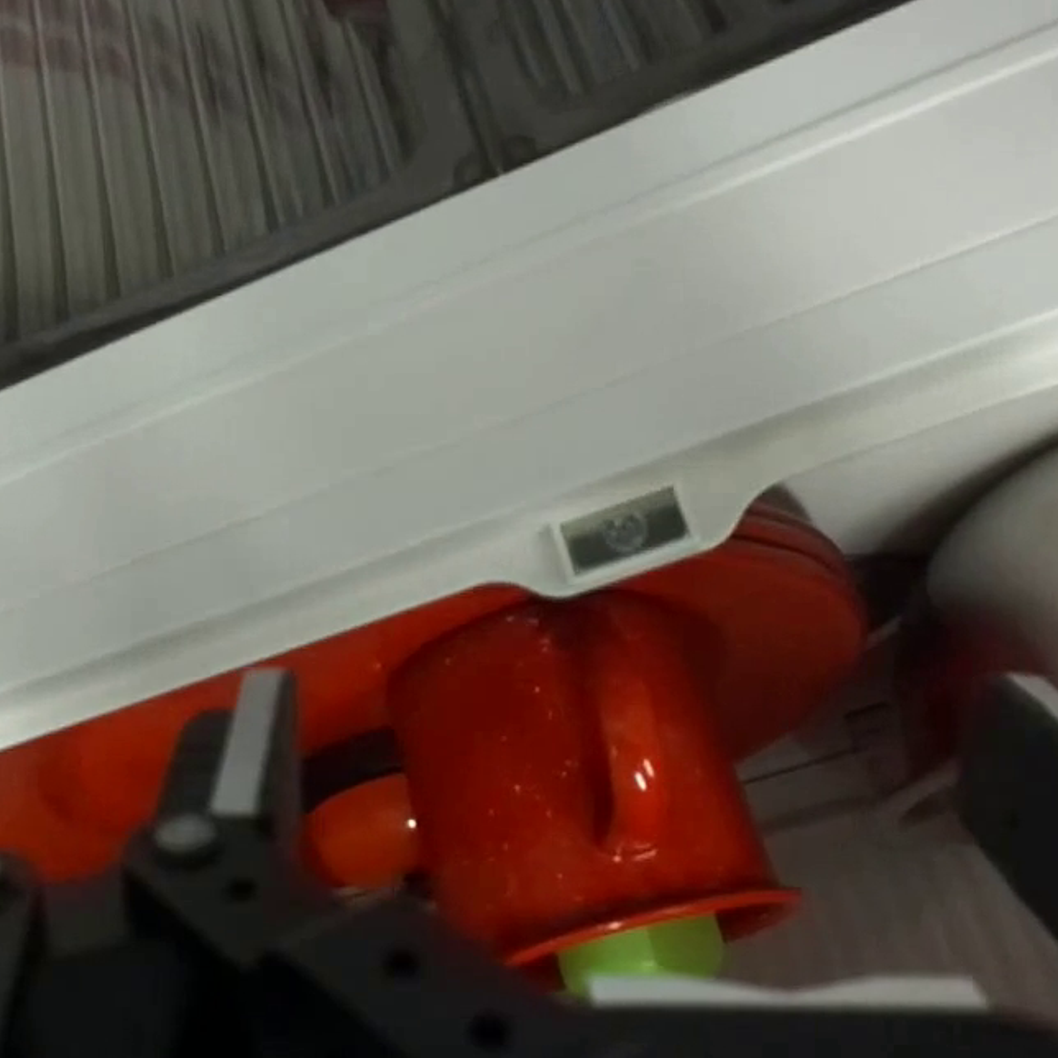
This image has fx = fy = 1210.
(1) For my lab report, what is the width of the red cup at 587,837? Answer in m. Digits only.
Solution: 0.078
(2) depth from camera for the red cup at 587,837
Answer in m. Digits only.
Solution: 0.268
